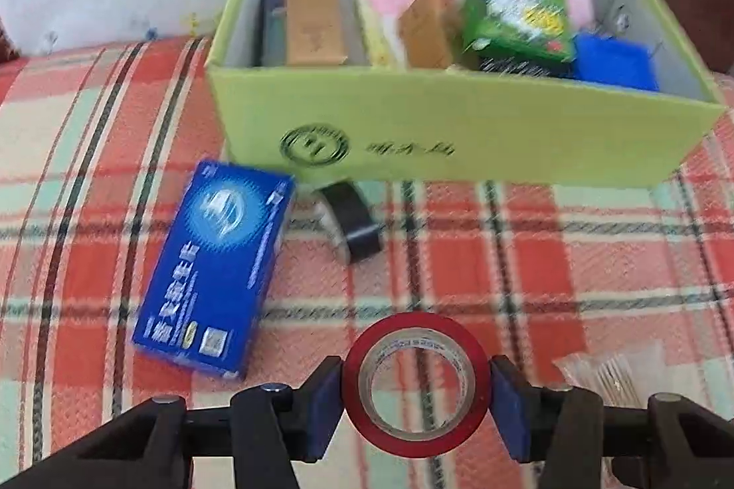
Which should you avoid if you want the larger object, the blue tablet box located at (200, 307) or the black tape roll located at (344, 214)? the black tape roll
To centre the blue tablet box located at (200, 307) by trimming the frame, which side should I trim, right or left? right
